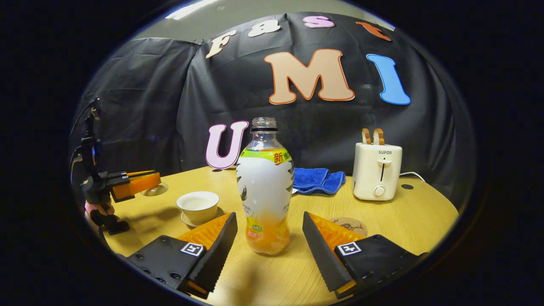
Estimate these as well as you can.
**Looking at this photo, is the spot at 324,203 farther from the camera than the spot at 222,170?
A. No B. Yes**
A

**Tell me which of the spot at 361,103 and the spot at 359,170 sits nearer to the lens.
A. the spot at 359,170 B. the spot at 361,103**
A

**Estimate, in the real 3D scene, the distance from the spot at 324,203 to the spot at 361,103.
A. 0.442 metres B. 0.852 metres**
A

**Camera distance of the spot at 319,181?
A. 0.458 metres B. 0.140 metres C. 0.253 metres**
A

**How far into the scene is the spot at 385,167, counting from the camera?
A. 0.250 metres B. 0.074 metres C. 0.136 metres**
A

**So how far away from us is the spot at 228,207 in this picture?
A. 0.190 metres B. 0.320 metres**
B

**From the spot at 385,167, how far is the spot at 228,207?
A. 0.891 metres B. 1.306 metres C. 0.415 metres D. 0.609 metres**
C

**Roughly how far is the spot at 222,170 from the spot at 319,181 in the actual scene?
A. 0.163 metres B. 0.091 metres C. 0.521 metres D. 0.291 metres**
C

